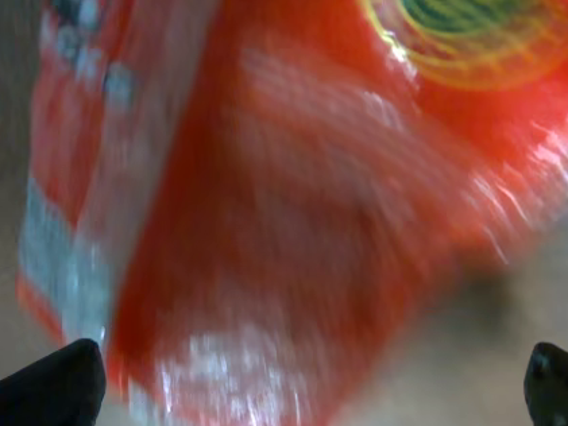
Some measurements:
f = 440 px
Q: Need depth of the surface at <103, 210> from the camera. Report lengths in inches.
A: 5.4 inches from the camera.
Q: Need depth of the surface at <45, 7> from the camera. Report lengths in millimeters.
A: Looks like 118 millimeters.
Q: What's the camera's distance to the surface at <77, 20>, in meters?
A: Roughly 0.115 meters.
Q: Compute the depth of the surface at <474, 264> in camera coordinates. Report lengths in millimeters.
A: The surface at <474, 264> sits about 98 millimeters away.
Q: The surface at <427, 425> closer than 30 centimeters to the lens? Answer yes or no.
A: yes
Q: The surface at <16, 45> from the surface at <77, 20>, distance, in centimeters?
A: 2.5 centimeters or so.
